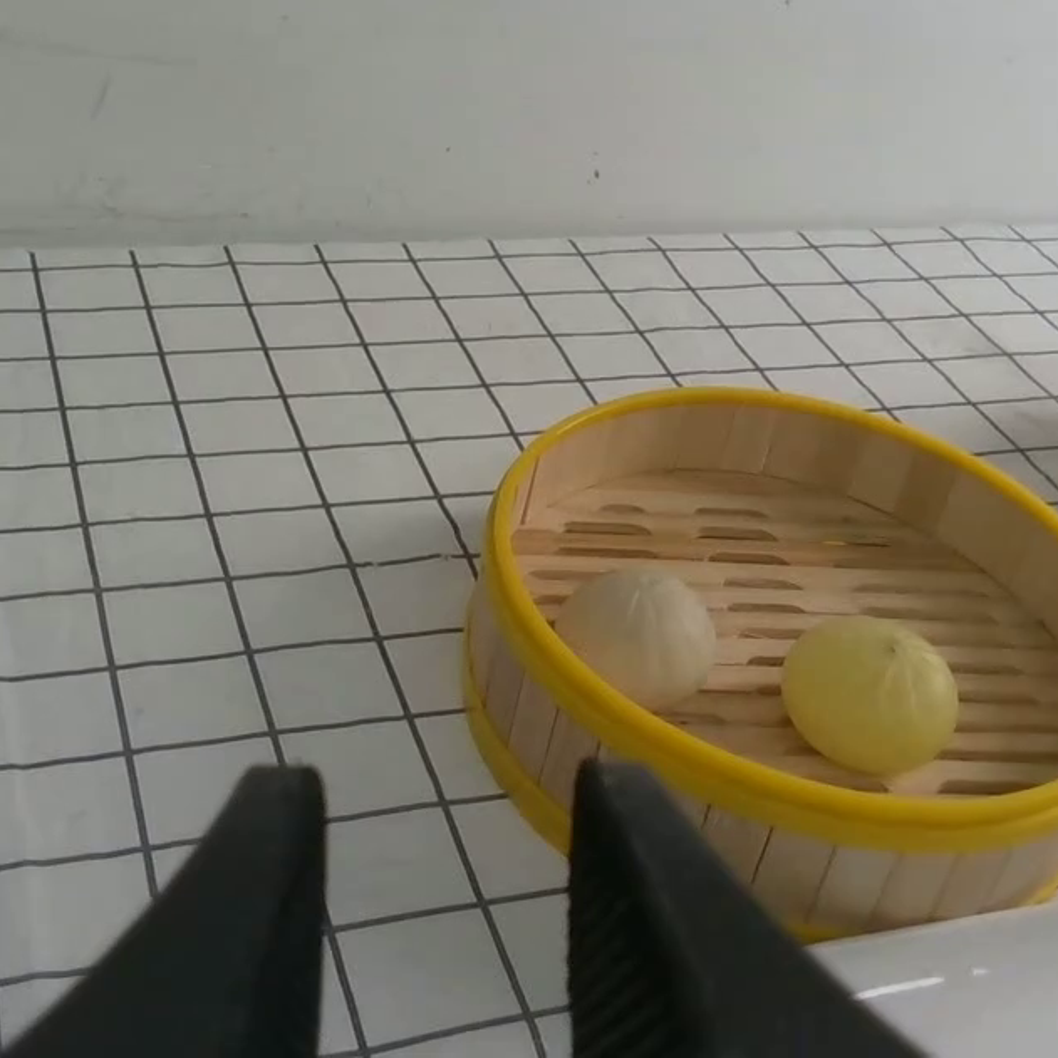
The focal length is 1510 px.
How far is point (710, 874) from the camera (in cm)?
9.6
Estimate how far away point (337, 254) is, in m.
0.789
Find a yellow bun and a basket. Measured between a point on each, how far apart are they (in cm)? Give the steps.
Yellow bun: at (866, 678), depth ≈ 47.2 cm
Basket: at (768, 493), depth ≈ 59.8 cm
Gap in the image plane ≈ 5.6 cm
Depth gap = 59.8 - 47.2 = 12.6 cm
Distance = √(gap in the image plane² + depth gap²) = √(5.6² + 12.6²) = 13.8 cm
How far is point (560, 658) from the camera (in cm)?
45.2
